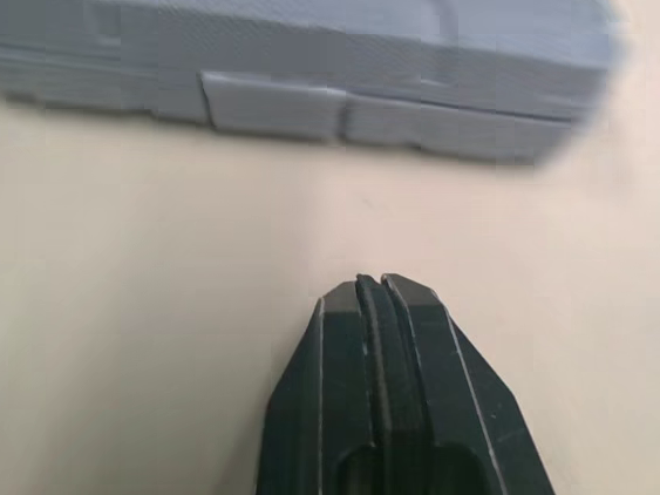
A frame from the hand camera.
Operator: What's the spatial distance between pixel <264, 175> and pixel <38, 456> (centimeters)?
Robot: around 8.3 centimeters
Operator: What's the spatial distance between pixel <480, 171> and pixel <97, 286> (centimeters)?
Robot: around 11.0 centimeters
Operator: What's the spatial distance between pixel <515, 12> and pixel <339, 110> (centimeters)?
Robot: around 5.2 centimeters
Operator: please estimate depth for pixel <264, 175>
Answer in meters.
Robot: around 0.130 meters
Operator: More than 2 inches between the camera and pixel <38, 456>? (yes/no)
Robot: yes
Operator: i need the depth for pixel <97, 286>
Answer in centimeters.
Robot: around 11.2 centimeters
